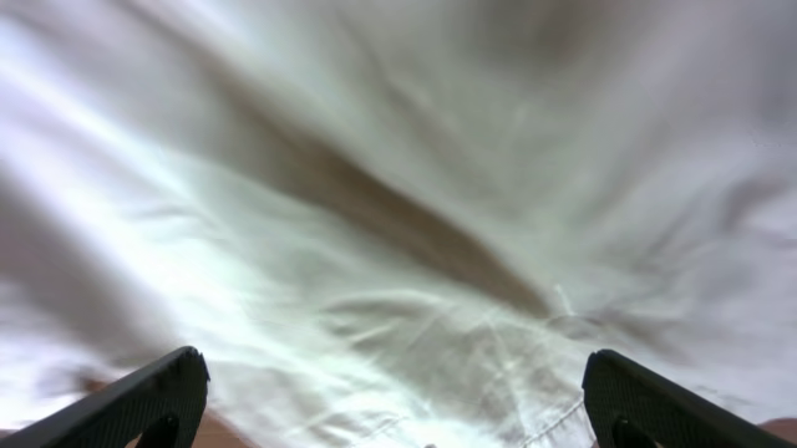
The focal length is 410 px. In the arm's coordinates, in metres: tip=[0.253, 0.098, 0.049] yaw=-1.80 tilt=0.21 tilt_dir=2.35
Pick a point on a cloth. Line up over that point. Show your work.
Cloth: pixel (402, 198)
Where the gripper would land: (413, 232)
Offset right in the image ~ -0.004 m
Offset up in the image ~ 0.014 m
Image right, in the arm's axes = (cos(yaw), sin(yaw)) = (cos(-1.80), sin(-1.80)) = (-0.227, -0.974)
Image up, in the arm's axes = (-sin(yaw), cos(yaw)) = (0.974, -0.227)
Move = offset right * image right + offset up * image up = -0.004 * (-0.227, -0.974) + 0.014 * (0.974, -0.227) = (0.015, 0.001) m
New position = tip + move = (0.253, 0.098) + (0.015, 0.001) = (0.268, 0.099) m
Distance to move = sqrt(0.015**2 + 0.001**2) = 0.015 m
Lined up already (within 0.02 m)? 0.015 < 0.02, so yes
